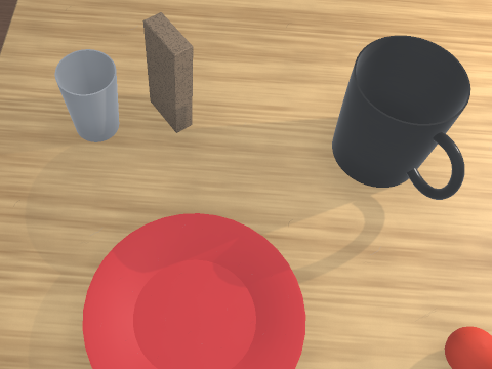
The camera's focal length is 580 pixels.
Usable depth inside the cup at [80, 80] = 6.9 cm
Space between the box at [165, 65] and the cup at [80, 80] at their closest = 3.2 cm
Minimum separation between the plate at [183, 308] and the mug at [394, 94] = 11.2 cm
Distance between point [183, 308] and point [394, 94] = 28.8 cm
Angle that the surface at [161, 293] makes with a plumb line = 90 degrees
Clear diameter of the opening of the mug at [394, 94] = 9.3 cm
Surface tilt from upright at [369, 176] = 4 degrees
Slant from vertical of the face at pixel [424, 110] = 3 degrees
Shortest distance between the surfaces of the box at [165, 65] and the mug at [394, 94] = 13.5 cm
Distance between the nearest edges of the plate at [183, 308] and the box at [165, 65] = 9.8 cm
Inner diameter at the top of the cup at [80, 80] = 5.0 cm
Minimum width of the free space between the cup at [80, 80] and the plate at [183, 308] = 10.7 cm
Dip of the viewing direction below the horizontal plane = 59 degrees
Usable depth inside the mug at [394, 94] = 10.4 cm
